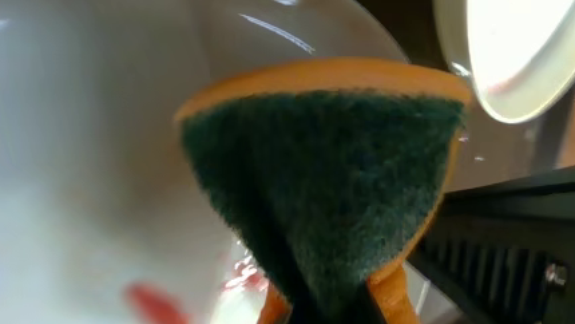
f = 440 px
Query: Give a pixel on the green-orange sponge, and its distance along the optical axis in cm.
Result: (x=328, y=180), 8.1 centimetres
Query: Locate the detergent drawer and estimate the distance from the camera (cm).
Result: I don't see any detergent drawer in this image.
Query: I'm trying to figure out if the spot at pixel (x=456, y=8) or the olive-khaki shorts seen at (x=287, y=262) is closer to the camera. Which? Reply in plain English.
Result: I can't find the olive-khaki shorts in this picture.
